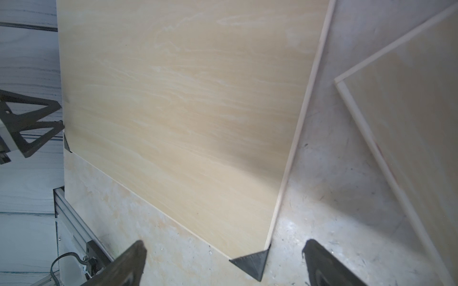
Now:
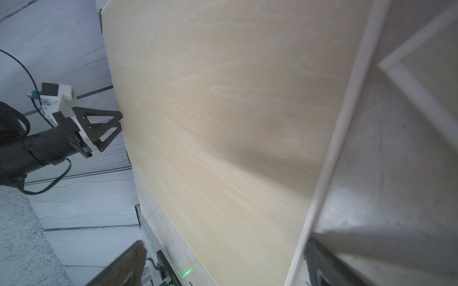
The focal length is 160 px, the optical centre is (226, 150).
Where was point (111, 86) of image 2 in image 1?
[52, 32]
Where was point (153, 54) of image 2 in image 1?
[153, 14]
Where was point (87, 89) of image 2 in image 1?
[9, 21]
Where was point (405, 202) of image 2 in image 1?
[355, 154]
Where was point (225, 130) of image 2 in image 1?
[231, 102]
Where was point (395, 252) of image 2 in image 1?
[345, 186]
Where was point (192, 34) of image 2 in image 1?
[215, 12]
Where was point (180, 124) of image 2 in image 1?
[175, 92]
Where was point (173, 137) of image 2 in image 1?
[159, 105]
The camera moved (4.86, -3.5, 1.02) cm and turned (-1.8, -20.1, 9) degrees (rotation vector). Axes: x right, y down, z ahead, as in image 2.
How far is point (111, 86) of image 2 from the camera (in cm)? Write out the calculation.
In image 1: (52, 32)
Lens distortion: small, but non-square pixels can throw off triangulation
Depth by eye: about 44.0 cm
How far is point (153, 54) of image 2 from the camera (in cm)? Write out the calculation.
In image 1: (153, 14)
Lens distortion: small, but non-square pixels can throw off triangulation
Depth by eye: about 18.9 cm
